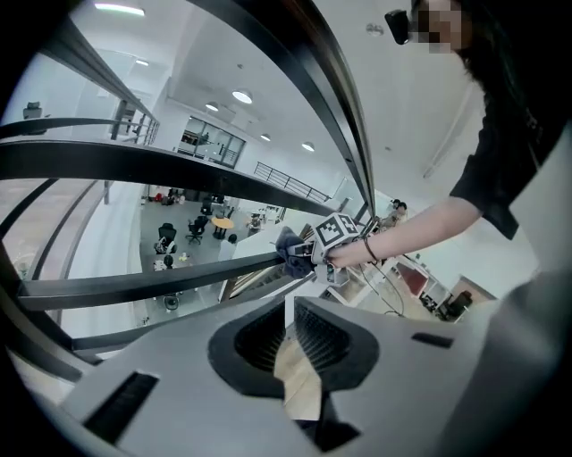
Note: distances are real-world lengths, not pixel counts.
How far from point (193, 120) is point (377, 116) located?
7.92m

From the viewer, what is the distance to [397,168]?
11.423 feet

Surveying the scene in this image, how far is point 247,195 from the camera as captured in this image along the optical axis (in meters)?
0.19

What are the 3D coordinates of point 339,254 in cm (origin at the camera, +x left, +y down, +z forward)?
(-11.9, 5.9, 30.4)

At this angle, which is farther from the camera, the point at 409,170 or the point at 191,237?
the point at 191,237

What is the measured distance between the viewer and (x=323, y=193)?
661.7cm

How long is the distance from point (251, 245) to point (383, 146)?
14.782ft

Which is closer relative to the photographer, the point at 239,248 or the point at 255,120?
the point at 239,248

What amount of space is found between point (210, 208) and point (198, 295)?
15.191ft

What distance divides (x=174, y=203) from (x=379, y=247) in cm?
869.1

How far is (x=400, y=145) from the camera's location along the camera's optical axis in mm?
2607

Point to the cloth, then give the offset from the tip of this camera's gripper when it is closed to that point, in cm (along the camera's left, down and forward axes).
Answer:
(287, 246), offset (1.1, -0.3, 28.5)

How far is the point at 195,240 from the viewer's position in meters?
4.83

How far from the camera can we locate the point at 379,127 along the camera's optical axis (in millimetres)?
2563

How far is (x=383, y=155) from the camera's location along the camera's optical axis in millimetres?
3400

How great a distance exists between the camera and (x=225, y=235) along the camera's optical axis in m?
6.24

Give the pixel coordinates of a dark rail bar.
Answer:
(161, 286)

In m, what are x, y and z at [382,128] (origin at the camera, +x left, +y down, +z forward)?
(-2.388, -2.579, 2.515)

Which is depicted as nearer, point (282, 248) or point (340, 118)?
point (340, 118)
